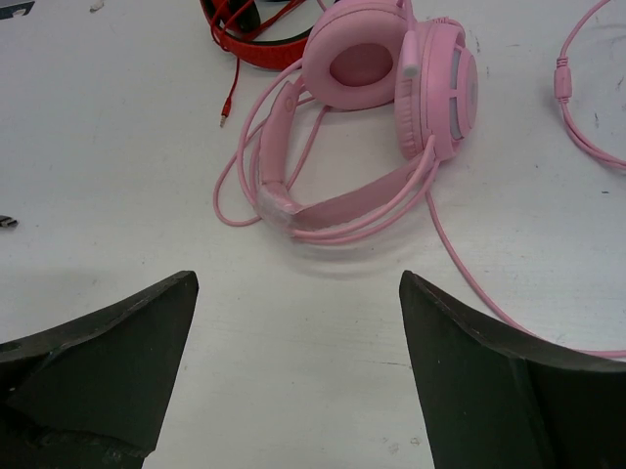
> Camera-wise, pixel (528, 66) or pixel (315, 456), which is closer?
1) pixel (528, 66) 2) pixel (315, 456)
2)
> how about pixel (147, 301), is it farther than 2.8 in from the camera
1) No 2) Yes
2)
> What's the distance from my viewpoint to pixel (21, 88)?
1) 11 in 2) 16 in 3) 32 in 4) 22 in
4)
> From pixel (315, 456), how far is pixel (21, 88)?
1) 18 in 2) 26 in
2)
